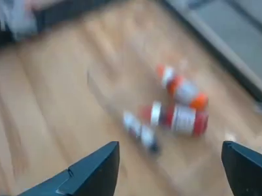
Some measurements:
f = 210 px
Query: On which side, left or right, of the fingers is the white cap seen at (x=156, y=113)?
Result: left
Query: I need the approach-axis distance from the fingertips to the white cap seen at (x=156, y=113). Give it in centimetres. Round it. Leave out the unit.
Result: 28
